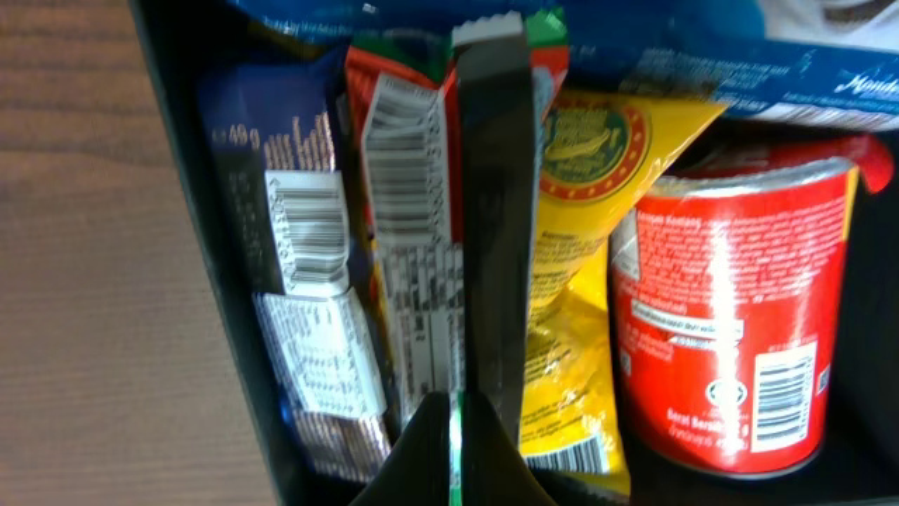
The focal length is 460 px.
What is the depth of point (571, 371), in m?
0.14
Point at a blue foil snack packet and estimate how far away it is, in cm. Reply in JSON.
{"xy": [270, 103], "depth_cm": 8.7}
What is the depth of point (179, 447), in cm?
21.9
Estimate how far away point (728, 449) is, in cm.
14.3
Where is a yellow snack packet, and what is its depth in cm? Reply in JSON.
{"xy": [620, 135], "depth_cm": 9.6}
